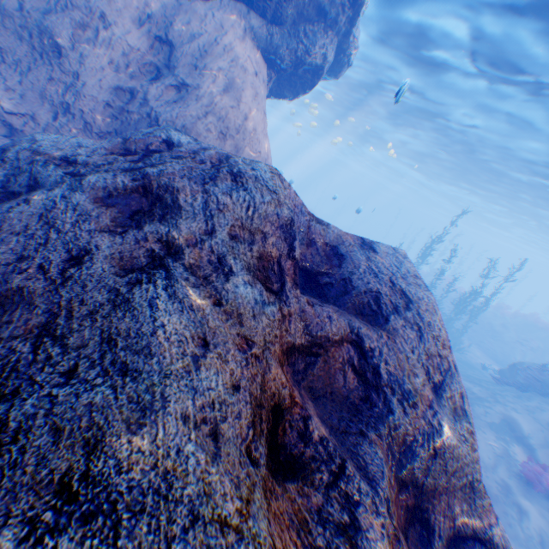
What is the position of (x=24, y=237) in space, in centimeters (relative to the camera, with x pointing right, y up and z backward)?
(-225, 34, -246)

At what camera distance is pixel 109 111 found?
6527 millimetres

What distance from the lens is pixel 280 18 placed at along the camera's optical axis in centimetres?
745

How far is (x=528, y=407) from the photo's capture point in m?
11.8

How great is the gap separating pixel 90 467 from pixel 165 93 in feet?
25.7

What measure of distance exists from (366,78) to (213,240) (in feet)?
65.8

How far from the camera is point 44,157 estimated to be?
3.61 meters

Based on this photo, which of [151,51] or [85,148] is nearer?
[85,148]

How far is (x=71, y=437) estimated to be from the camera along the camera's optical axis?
1245mm

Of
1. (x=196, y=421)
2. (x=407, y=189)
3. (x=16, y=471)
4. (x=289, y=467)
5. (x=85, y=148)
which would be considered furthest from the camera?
(x=407, y=189)

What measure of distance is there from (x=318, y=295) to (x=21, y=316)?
10.5ft

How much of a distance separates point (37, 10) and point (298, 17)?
20.2 ft

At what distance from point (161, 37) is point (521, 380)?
65.4 feet

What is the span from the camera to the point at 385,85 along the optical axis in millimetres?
17078

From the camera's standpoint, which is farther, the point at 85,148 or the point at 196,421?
the point at 85,148

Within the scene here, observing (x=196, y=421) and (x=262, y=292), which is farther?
(x=262, y=292)

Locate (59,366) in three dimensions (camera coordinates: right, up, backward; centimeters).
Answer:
(-123, -53, -157)

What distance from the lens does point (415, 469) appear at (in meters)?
2.78

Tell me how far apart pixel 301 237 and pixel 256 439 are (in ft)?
9.77

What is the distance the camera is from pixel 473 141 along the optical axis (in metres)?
18.5

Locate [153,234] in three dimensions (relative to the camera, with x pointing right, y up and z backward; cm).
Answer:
(-119, 39, -270)

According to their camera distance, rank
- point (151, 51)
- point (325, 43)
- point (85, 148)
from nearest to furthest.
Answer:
point (85, 148) < point (151, 51) < point (325, 43)

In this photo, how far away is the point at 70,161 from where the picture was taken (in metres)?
3.60
